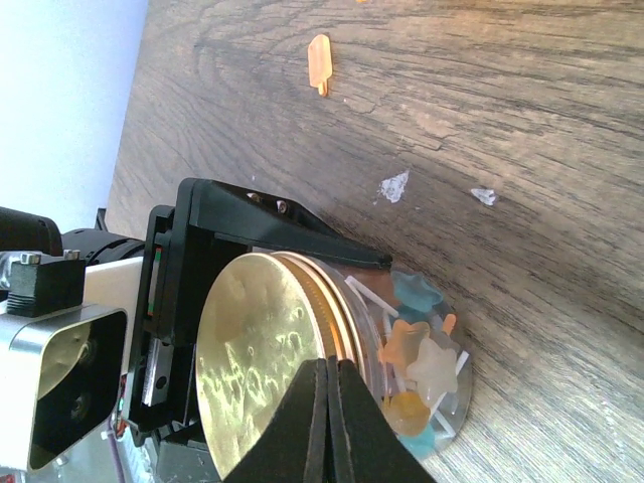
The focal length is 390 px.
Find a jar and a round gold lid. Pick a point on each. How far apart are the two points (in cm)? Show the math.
Jar: at (283, 309), depth ≈ 11.5 cm
Round gold lid: at (265, 322), depth ≈ 12.2 cm
Difference across the image ≈ 0.8 cm
Depth difference = 12.2 − 11.5 = 0.7 cm
Total distance = √(difference across the image² + depth difference²) = √(0.8² + 0.7²) = 1.1 cm
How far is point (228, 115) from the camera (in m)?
0.303
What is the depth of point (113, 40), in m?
0.544
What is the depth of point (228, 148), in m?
0.299
